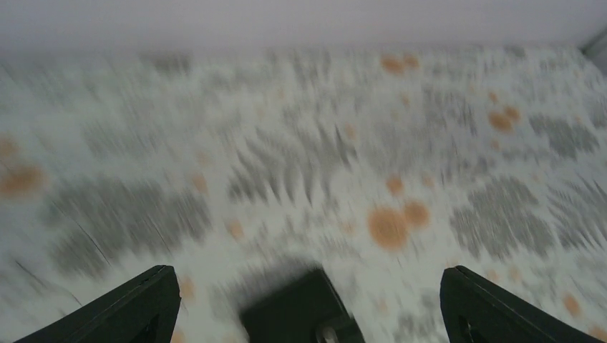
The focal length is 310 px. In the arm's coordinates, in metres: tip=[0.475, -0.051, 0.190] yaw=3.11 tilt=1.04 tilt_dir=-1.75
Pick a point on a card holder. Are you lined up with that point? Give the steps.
Card holder: pixel (300, 316)
Going straight down, the gripper lands at: (258, 336)
Gap right in the picture ≈ 0.031 m
Gap up in the picture ≈ 0.014 m
Picture right, in the arm's axes = (cos(yaw), sin(yaw)) = (cos(3.11), sin(3.11)) = (-1.000, 0.032)
Picture up, in the arm's axes = (-sin(yaw), cos(yaw)) = (-0.032, -1.000)
Move = gap right · picture right + gap up · picture up = 0.031 · (-1.000, 0.032) + 0.014 · (-0.032, -1.000) = (-0.031, -0.013) m
Target = tip + move = (0.475, -0.051) + (-0.031, -0.013) = (0.444, -0.064) m
Distance to move = √((-0.031)² + (-0.013)²) = 0.034 m
Lined up (within 0.02 m)? 0.034 ≥ 0.02, so no
